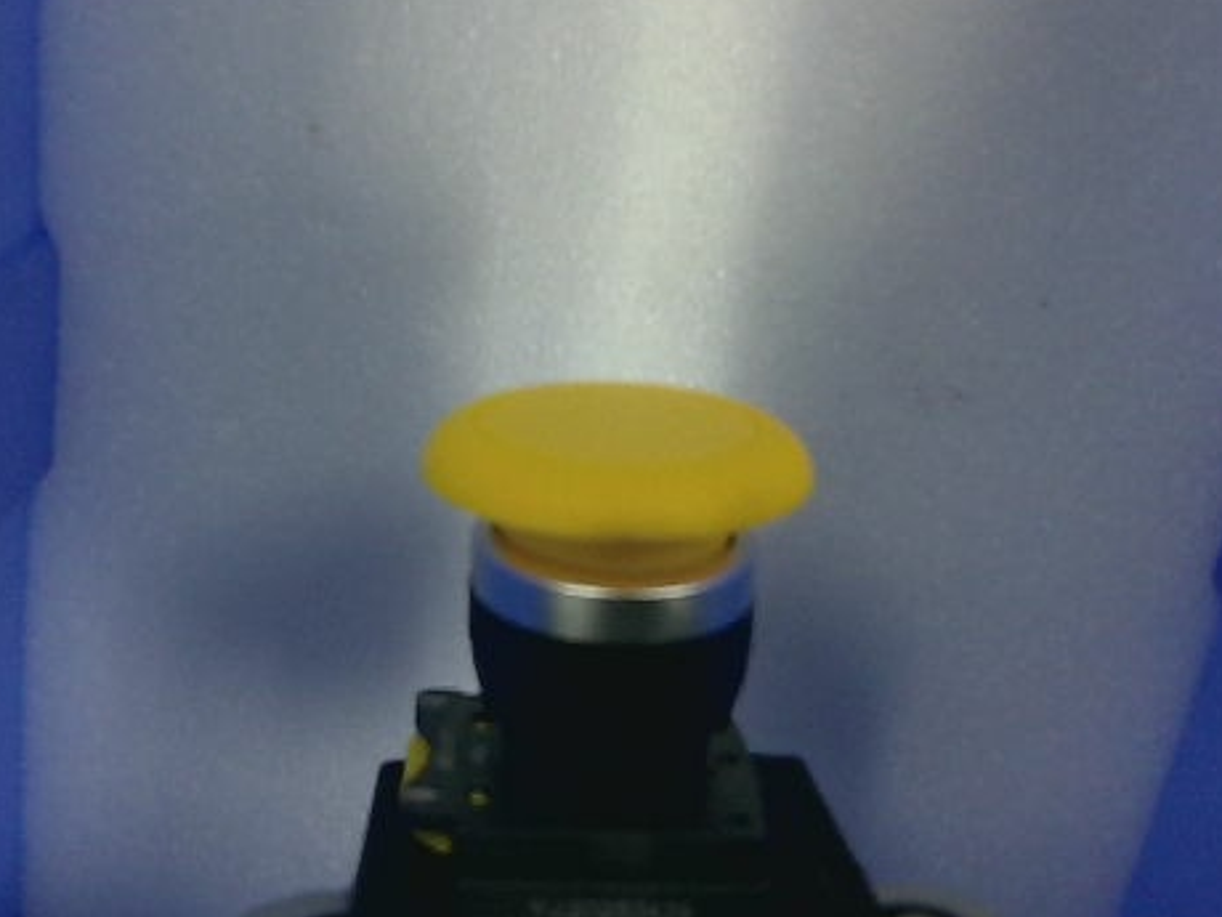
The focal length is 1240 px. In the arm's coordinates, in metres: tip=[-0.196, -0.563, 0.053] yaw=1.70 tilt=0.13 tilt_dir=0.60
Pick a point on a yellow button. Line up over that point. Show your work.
Yellow button: at (633, 466)
Going straight down, the gripper lands at: (590, 833)
Gap right in the picture ~ 0.004 m
Gap up in the picture ~ 0.052 m
Picture right, in the arm's axes = (cos(yaw), sin(yaw)) = (cos(1.70), sin(1.70)) = (-0.129, 0.992)
Picture up, in the arm's axes = (-sin(yaw), cos(yaw)) = (-0.992, -0.129)
Move = gap right * picture right + gap up * picture up = 0.004 * (-0.129, 0.992) + 0.052 * (-0.992, -0.129) = (-0.052, -0.003) m
Goal = tip + move = (-0.196, -0.563) + (-0.052, -0.003) = (-0.248, -0.566) m
Length of the move = sqrt((-0.052)**2 + (-0.003)**2) = 0.052 m
Lined up before the move (within 0.02 m)? 0.052 >= 0.02, so no
